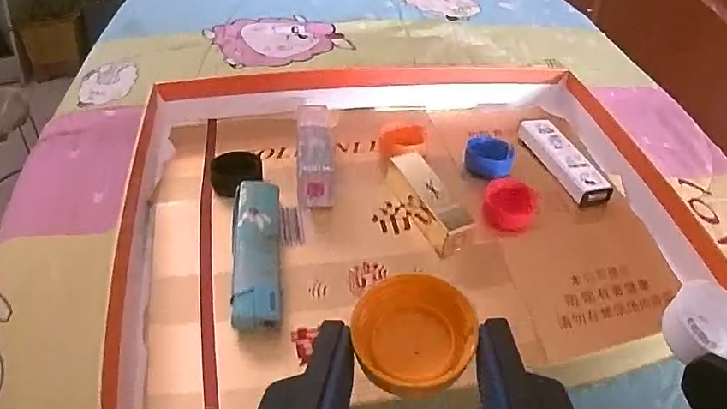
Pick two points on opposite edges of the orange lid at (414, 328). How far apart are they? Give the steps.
Real size ≈ 3.0 cm
Opposite edges: (405, 273), (425, 394)
Size in pixels = √((425 - 405)² + (394 - 273)²) = 123 px
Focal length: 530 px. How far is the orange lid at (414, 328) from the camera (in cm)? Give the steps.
Depth = focal length · real size / size in pixels = 530 · 3.0 / 123 = 12.9 cm
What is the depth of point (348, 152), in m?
0.317
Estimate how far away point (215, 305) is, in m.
0.222
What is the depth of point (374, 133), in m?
0.338
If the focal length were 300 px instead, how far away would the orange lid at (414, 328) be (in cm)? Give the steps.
Depth = focal length · real size / size in pixels = 300 · 3.0 / 123 = 7.3 cm
